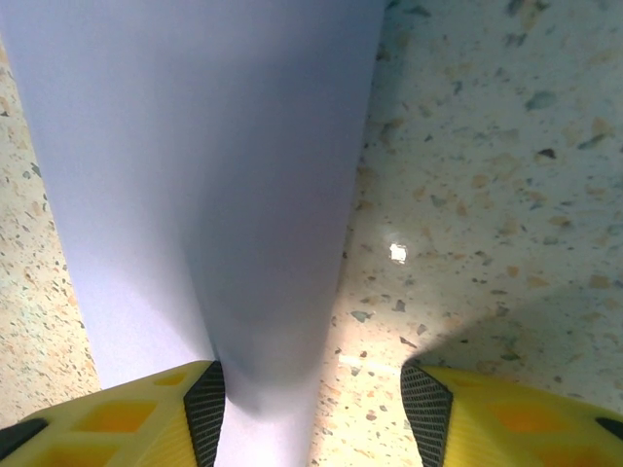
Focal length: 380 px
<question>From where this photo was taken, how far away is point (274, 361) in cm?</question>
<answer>10.5 cm</answer>
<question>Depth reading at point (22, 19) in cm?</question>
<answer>8.3 cm</answer>
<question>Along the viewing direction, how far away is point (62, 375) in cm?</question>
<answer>16.7 cm</answer>
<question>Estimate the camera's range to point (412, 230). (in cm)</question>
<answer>7.3 cm</answer>
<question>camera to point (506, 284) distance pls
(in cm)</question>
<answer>7.1 cm</answer>
